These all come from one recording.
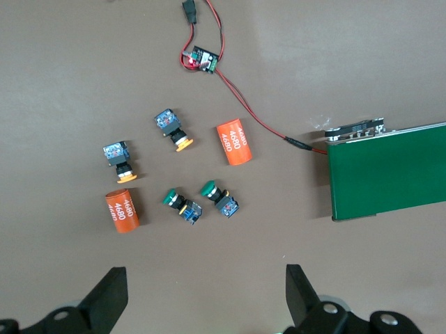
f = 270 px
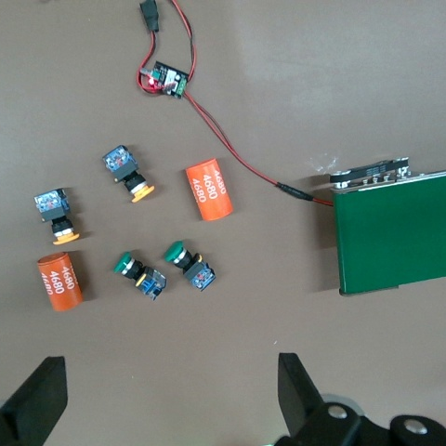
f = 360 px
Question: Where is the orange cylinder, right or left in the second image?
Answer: left

